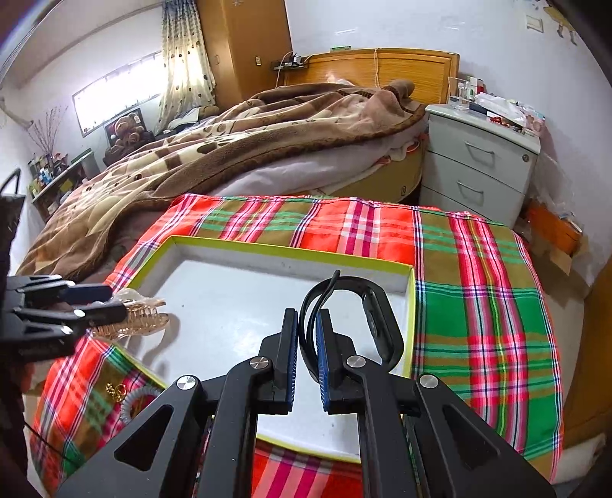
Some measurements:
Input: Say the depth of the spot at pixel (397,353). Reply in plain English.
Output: The spot at pixel (397,353) is at a depth of 0.103m.
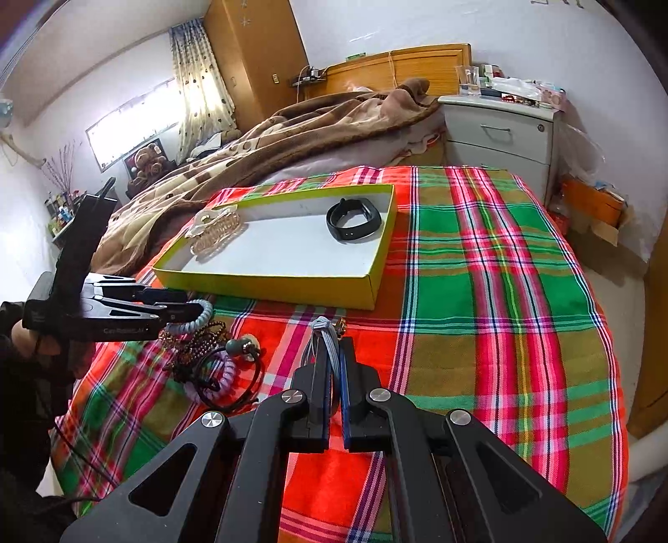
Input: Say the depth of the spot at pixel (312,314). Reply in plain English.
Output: The spot at pixel (312,314) is at a depth of 0.199m.
